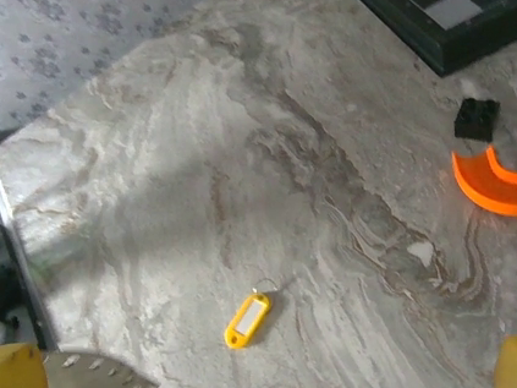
Should the robot shift its gripper right or left to make more space between the gripper and the key? right
Work out the camera-relative left/right, up/down and forward/back move that takes the black cube at pixel [477, 118] to the spot where the key at pixel [248, 320] is. left 19.6cm, down 16.6cm, back 2.5cm
State whether the orange disc lies to the right or left of the key as seen in the image. right
On screen, is the orange disc positioned down or up compared with the black cube at pixel [477, 118]? down
